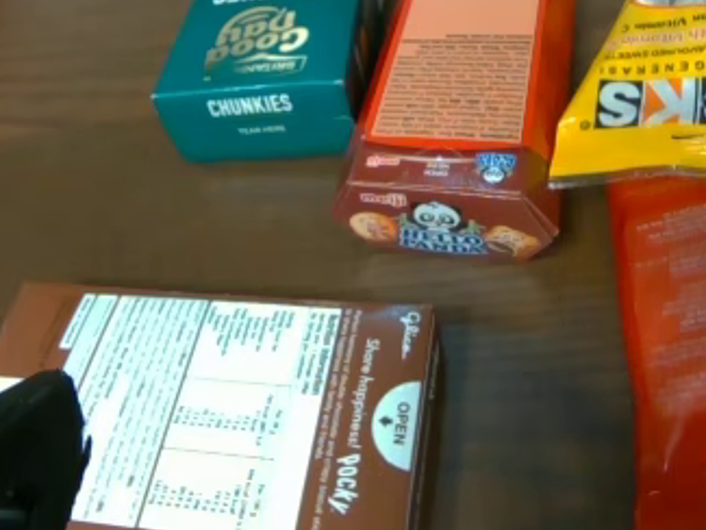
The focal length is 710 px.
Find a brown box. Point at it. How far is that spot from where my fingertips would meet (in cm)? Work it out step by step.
Where the fingertips would meet: pixel (411, 427), depth ≈ 9.5 cm
Brown box: pixel (446, 192), depth ≈ 23.2 cm
Ahead = object depth - fingertip depth = 23.2 - 9.5 = 13.7 cm
Right of the fingertips ≈ 1.1 cm
Down from the fingertips ≈ -2.7 cm
Total distance = sqrt(ahead^2 + right^2 + down^2) = sqrt(13.7^2 + 1.1^2 + (-2.7)^2) = 14.0 cm
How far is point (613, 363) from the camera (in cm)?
22.6
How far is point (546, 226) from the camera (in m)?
0.239
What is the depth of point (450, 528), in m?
0.202
